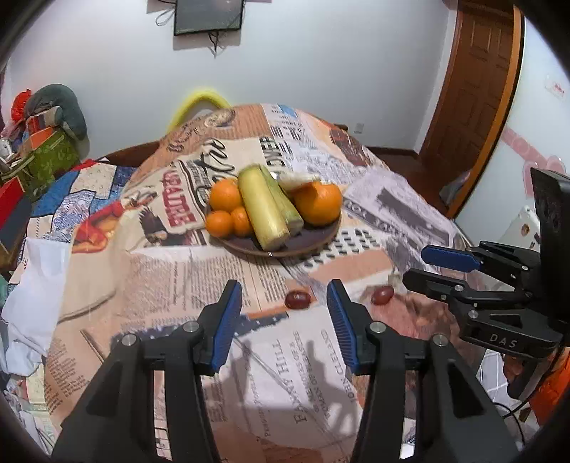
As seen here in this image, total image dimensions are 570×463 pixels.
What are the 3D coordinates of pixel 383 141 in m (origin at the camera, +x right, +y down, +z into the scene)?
(0.952, -0.860, 1.875)

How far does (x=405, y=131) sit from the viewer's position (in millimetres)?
1831

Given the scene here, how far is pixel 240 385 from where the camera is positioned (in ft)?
0.49

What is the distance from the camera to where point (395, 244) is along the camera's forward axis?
292mm

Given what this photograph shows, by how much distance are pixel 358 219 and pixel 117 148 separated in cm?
162.7

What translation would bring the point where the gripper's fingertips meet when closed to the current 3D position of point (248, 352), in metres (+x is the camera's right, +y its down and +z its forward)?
(-0.034, 0.077, 0.046)

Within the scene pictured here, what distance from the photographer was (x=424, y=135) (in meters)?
1.82

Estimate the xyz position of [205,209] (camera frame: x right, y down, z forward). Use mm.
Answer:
(-113, -28, 294)

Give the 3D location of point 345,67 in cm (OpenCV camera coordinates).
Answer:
(43.4, -118.9, 124.4)

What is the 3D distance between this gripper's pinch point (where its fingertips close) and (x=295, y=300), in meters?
0.09

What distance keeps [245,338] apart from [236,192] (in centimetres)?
18.1

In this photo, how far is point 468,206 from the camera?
1026 millimetres

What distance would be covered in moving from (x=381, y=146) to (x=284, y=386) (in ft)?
7.24

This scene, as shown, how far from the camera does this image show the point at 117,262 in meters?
0.22

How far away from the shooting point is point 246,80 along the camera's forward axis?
45.72 inches

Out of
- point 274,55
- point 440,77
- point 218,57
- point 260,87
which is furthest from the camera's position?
point 440,77

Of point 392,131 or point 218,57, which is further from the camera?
point 392,131

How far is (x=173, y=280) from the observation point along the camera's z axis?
0.710ft

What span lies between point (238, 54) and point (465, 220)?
1778 millimetres

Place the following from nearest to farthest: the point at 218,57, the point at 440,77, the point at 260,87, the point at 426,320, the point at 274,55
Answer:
the point at 426,320 → the point at 218,57 → the point at 274,55 → the point at 260,87 → the point at 440,77

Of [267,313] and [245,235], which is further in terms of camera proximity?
[245,235]

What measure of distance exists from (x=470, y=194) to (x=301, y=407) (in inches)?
58.22

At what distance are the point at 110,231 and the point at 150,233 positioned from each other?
9.9 centimetres

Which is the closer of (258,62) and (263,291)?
(263,291)

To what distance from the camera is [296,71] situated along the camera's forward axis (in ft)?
3.95

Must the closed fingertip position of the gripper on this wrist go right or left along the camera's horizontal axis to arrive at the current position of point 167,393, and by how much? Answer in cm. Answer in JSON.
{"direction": "left", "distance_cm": 3.4}

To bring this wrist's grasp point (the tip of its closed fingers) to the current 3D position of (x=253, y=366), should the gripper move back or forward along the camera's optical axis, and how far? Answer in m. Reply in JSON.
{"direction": "forward", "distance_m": 0.036}
